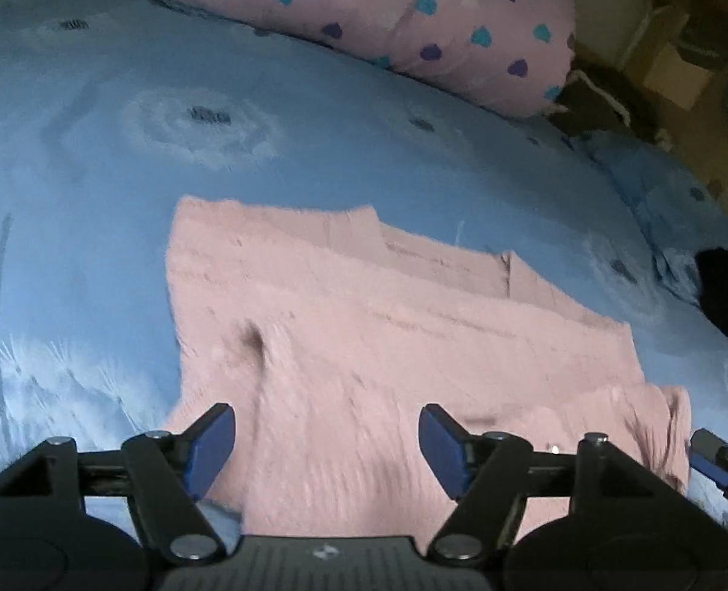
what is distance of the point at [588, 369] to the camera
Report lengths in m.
~0.350 m

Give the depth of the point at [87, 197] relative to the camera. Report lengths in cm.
~28.6 cm

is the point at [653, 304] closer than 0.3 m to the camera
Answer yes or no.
no

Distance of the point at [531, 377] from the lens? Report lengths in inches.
~12.5 in

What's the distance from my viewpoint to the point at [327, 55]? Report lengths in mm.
~730 mm

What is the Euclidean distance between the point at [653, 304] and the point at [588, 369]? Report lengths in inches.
~12.4 in

